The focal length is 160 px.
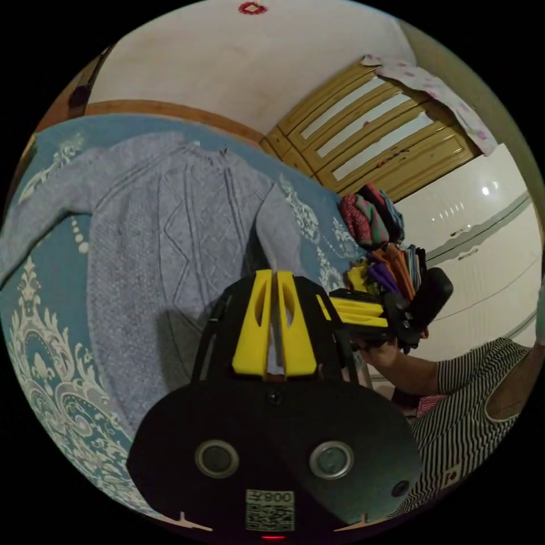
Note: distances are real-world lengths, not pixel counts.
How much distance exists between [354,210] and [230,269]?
3.983 feet

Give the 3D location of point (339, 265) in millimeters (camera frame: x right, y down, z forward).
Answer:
(344, -60, 807)

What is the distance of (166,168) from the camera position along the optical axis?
29.9 centimetres

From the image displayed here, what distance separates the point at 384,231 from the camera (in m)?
1.063

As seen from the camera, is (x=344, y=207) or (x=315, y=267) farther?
(x=344, y=207)

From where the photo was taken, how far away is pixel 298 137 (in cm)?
193.5

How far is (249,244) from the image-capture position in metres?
0.421

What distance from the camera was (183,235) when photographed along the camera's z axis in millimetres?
298

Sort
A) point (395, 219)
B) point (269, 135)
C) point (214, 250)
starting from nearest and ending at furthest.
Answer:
point (214, 250) → point (395, 219) → point (269, 135)

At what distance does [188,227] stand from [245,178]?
31.3 cm

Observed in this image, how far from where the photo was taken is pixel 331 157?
68.98 inches

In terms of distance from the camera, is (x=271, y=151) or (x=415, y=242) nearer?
(x=415, y=242)

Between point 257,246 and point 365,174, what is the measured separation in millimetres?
1968

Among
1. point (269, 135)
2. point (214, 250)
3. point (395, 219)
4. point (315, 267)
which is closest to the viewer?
point (214, 250)

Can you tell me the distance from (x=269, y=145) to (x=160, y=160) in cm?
285.0

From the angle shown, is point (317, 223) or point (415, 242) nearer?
point (317, 223)

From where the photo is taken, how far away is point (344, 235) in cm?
108.3

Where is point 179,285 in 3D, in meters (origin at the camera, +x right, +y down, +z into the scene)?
(-0.179, 0.015, 0.269)

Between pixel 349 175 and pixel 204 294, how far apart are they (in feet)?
7.217

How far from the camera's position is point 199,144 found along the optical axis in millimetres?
416

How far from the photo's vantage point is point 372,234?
1.114 m

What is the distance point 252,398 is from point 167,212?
0.376 metres

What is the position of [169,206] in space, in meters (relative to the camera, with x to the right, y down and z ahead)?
(-0.235, -0.157, 0.291)
